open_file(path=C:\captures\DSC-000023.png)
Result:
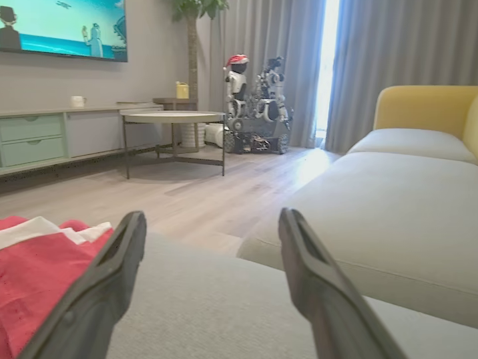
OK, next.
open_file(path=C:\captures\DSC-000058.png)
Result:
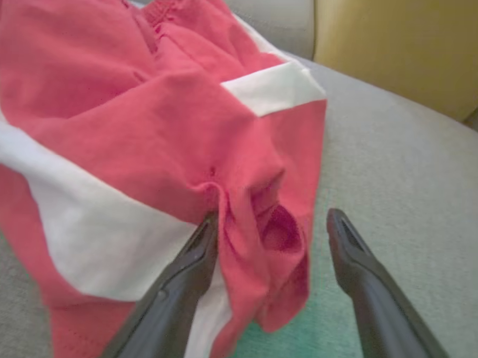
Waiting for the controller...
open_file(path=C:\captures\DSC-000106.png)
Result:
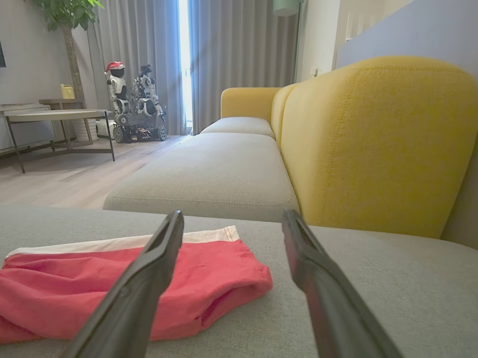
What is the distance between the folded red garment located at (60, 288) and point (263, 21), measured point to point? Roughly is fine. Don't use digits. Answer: Three hundred eighty-eight centimetres.
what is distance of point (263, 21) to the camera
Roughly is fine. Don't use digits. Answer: Three hundred thirty-nine centimetres.
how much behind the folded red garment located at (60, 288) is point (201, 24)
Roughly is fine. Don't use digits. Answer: Three hundred twenty-three centimetres.
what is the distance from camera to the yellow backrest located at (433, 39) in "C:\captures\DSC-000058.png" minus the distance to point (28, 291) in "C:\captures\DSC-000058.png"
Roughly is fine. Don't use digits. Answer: Twenty-five centimetres.
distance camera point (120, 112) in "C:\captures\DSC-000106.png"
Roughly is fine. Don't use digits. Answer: Three hundred forty-eight centimetres.
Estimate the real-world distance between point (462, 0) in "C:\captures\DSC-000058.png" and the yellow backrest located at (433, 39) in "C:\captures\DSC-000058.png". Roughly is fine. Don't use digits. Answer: Six centimetres.
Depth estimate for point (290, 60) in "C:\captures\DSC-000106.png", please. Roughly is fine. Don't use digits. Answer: Three hundred forty-nine centimetres.
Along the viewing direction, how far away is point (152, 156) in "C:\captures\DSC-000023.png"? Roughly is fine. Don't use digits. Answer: Three hundred eighteen centimetres.
